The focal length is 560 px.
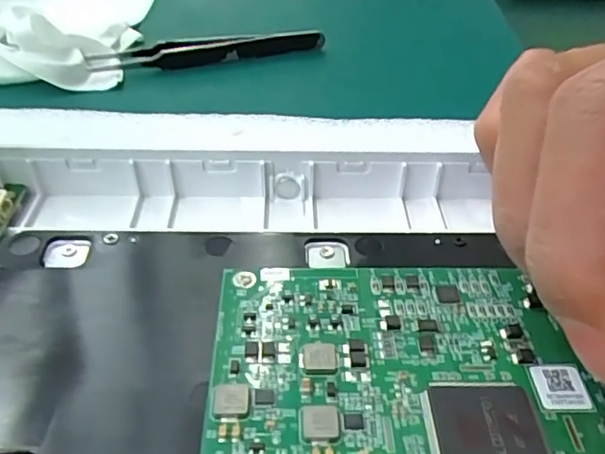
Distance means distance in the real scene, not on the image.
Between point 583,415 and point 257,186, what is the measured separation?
0.352 feet

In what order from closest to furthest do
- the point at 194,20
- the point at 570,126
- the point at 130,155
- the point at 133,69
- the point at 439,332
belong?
1. the point at 570,126
2. the point at 439,332
3. the point at 130,155
4. the point at 133,69
5. the point at 194,20

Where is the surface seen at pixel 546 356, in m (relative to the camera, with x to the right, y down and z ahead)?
(0.053, 0.028, 0.122)

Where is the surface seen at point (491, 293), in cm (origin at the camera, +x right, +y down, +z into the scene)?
(4.6, 1.6, 13.5)

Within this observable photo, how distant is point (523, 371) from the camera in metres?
0.119

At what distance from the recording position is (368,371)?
0.118 m

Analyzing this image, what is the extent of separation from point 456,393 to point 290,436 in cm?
3.5

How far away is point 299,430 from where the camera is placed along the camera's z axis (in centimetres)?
10.8

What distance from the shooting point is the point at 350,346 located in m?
0.123

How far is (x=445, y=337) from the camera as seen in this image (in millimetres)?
125

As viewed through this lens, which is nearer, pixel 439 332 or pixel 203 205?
pixel 439 332

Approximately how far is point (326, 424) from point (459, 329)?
0.130 ft

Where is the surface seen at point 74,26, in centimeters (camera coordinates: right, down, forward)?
(-15.5, -13.6, 38.0)

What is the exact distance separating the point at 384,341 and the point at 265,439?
3.4 cm

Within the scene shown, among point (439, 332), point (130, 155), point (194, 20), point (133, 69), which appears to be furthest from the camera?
point (194, 20)

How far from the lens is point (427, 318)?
129 mm

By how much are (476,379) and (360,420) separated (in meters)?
0.027

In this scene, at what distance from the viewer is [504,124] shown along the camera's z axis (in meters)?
0.115

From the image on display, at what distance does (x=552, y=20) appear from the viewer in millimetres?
483

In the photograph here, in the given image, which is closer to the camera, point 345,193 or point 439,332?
point 439,332

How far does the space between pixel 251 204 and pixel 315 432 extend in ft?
0.289

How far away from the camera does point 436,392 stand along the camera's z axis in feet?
0.374

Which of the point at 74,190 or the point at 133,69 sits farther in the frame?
the point at 133,69
